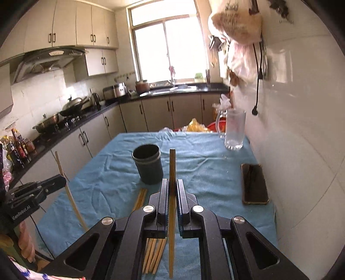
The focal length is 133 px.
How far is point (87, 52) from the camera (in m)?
1.025
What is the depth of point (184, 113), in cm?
155.5
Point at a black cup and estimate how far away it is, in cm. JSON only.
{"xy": [149, 165], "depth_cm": 35.8}
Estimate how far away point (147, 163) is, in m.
0.352
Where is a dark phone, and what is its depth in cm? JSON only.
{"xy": [254, 184], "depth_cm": 31.9}
